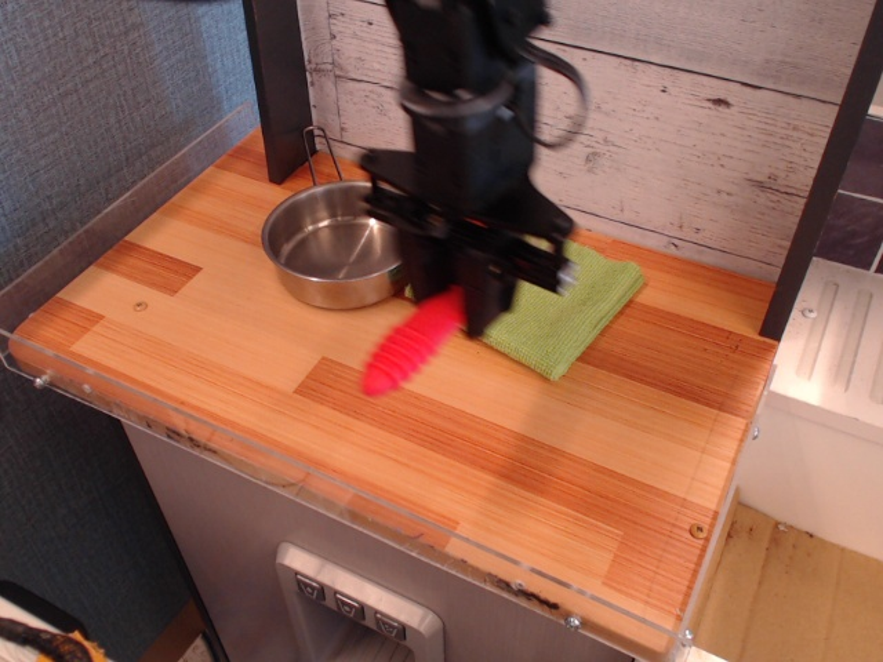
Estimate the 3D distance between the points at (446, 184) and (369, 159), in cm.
4.9
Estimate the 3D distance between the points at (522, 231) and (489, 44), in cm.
6.8
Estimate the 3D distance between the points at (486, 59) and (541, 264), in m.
0.081
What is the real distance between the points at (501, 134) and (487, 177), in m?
0.017
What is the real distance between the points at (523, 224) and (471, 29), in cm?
7.5
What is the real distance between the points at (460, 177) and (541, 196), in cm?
3.5
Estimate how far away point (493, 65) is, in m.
0.287
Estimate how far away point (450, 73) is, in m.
0.284
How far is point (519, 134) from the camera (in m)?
0.325
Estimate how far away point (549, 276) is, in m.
0.325
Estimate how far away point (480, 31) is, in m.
0.275
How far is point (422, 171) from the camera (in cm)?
32.2
